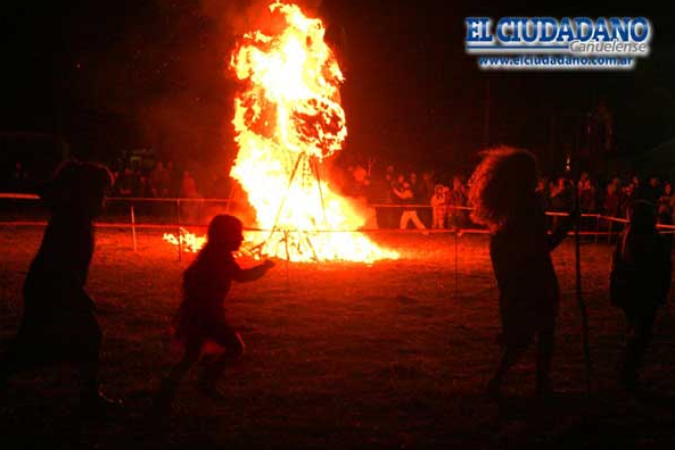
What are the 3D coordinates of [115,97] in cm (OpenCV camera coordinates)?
(-676, -390, 2139)

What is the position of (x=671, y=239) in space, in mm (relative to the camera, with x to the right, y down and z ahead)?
(8618, 368, 18120)

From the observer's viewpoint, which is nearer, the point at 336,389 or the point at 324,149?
the point at 336,389

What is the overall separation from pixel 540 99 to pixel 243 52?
55.5 ft

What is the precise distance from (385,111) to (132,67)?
33.2 ft

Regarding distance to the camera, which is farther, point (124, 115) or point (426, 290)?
point (124, 115)

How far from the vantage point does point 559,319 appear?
8.59 meters

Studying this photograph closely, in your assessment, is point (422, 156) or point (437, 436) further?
point (422, 156)

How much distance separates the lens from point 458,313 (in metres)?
8.93

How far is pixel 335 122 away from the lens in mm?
13610

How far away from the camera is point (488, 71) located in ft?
86.4

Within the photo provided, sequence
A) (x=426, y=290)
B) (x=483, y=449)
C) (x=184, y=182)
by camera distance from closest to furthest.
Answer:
(x=483, y=449), (x=426, y=290), (x=184, y=182)

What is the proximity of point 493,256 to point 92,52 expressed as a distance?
17975 millimetres

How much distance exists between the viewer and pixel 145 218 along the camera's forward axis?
23.0 m

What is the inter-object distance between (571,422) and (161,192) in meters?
19.1

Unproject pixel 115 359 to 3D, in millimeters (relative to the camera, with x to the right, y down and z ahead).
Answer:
(-2103, 1278, 6658)

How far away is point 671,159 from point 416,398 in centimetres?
2357

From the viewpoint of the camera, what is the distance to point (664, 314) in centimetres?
908

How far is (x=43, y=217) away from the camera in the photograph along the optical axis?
71.8ft

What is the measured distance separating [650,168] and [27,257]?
850 inches

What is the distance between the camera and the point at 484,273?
1258 centimetres

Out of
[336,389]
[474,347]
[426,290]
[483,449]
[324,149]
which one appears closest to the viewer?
[483,449]

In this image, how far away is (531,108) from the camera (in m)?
27.5
